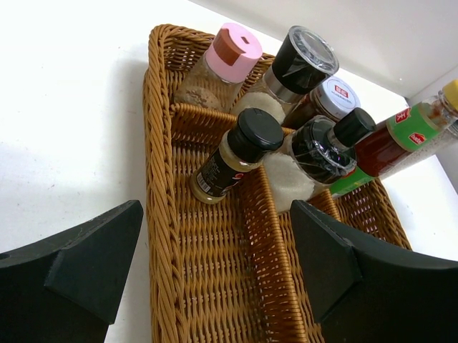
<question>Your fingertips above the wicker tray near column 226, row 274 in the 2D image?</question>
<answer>yes</answer>
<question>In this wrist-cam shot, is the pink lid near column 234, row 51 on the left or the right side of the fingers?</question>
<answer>right</answer>
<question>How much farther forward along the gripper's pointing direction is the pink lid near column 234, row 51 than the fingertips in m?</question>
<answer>about 0.162 m</answer>
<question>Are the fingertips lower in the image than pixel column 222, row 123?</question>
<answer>yes</answer>
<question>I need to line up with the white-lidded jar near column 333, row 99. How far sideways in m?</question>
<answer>right: 0.130 m</answer>
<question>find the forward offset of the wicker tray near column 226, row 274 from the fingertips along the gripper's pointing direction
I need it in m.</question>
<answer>about 0.011 m</answer>
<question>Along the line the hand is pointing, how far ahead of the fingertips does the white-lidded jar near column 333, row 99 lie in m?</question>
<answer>about 0.187 m</answer>
